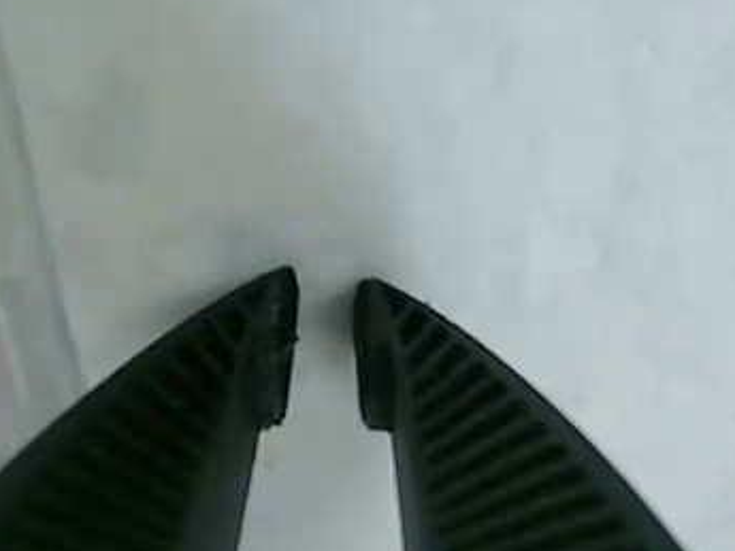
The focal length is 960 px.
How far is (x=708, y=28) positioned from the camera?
139mm

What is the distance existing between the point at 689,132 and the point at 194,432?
8.6 centimetres

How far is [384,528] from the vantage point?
0.164 meters

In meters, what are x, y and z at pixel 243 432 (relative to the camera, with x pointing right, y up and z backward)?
(-0.015, -0.019, -0.117)

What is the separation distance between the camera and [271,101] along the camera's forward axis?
134mm

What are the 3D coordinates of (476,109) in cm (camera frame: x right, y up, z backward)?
(1.6, 2.4, -13.9)

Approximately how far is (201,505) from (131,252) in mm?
52

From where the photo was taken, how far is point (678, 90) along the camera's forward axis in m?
0.142

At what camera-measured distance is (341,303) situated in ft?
0.484

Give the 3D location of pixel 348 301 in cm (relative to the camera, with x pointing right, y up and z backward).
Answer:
(-0.3, -0.4, -14.8)

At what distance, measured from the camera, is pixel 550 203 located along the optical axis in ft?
0.480

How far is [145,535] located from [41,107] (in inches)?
2.53

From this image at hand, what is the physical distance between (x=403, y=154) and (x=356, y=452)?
0.050 m

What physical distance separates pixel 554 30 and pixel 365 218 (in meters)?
0.038

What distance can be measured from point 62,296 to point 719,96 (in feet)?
0.331

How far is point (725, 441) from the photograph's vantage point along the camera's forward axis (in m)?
0.167

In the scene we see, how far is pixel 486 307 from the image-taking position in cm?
15.2

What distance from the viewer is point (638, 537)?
9.1 cm
